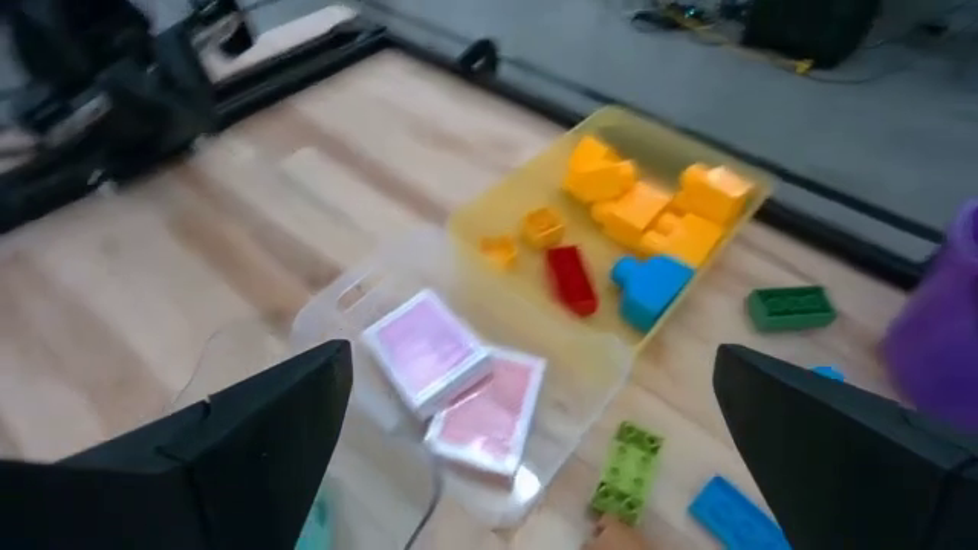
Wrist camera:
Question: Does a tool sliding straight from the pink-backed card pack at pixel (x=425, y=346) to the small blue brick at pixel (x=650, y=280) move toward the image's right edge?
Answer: yes

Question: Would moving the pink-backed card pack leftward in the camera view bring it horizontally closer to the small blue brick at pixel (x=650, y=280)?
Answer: no

